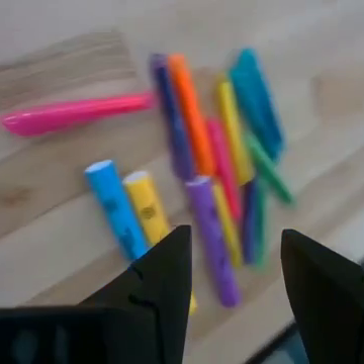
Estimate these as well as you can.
As seen by the hand camera, should the hand move up or down to line up on the pink marker at column 77, row 111? Use a full sentence. In the wrist camera frame, the gripper points at the pink marker at column 77, row 111 by going up.
camera to the pink marker at column 77, row 111 distance pls
Use a full sentence. Looking through the camera, the pink marker at column 77, row 111 is about 187 mm away.
Is the pink marker at column 77, row 111 positioned to the left or right of the gripper in this frame? Use a full sentence. To reach the pink marker at column 77, row 111, the hand has to go left.
